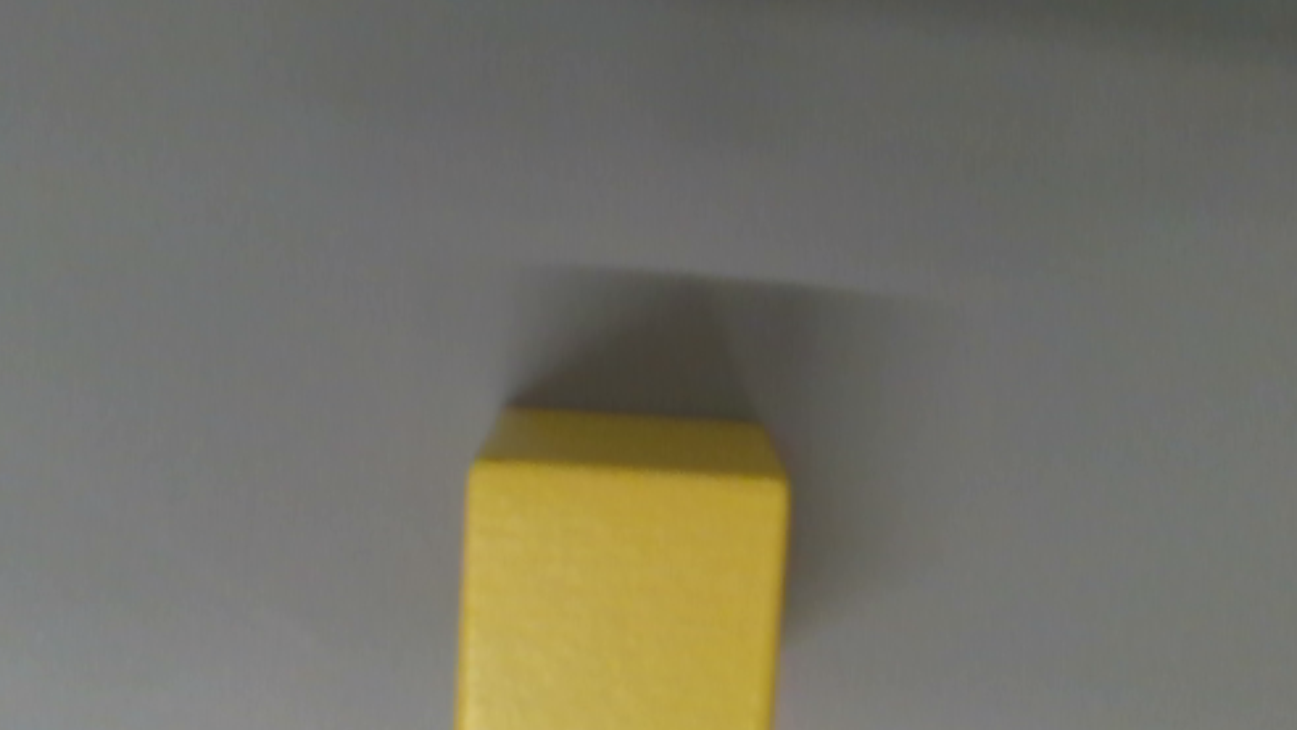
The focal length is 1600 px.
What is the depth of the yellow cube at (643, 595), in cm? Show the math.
Actual size: about 4.2 cm
Edges: (465, 585), (778, 604)
Apparent size = sqrt((778 - 465)^2 + (604 - 585)^2) = 314 px
Depth = focal length * actual size / apparent size = 1600 * 4.2 / 314 = 21.4 cm
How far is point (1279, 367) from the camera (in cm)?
25.5
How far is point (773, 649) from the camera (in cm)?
22.1
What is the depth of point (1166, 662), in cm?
26.2
